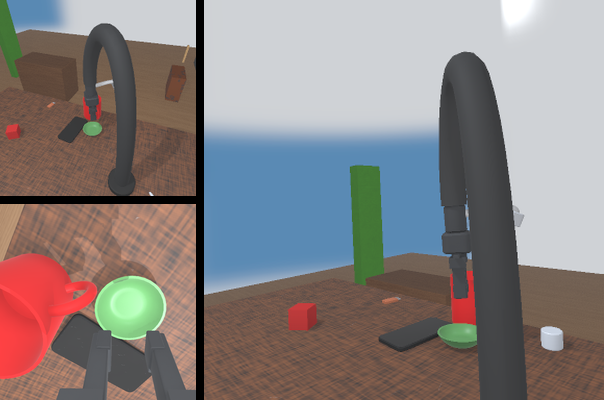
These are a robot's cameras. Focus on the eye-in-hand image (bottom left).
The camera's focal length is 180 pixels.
**Question:** What's the forward offset of the bowl from the fingertips along the tool axis?
(a) 41 mm
(b) 82 mm
**Answer:** b

**Question:** On which side, left or right, of the fingers is the mug?
(a) left
(b) right
**Answer:** a

**Question:** How much do the fingers need to go left or right to get in line with the bowl? [mm]
**Answer:** right 7 mm

